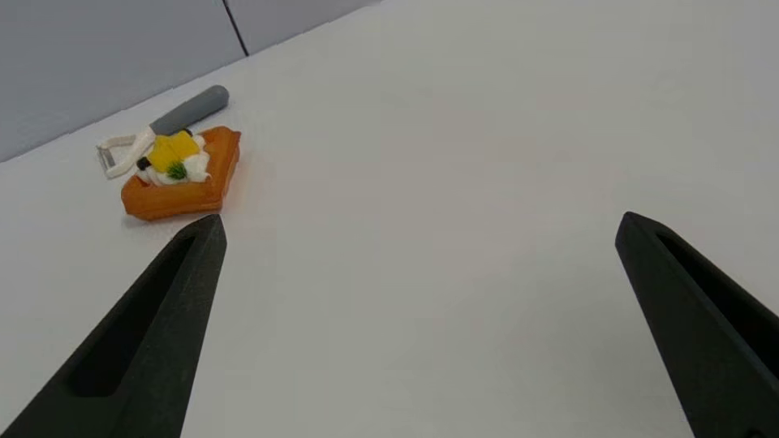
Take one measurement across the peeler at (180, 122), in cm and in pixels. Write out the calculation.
Real span ≈ 14.2 cm
Endpoints: (102, 163), (227, 99)
Apparent span = √((227 - 102)² + (163 - 99)²) = 140 px
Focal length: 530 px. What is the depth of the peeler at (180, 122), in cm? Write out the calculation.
Distance = focal length · real span / apparent span = 530 · 14.2 / 140 = 53.8 cm
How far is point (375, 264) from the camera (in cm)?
36.3
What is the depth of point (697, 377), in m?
0.091
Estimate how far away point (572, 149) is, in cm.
39.6
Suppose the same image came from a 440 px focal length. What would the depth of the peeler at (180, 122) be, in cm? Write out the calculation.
Distance = focal length · real span / apparent span = 440 · 14.2 / 140 = 44.6 cm
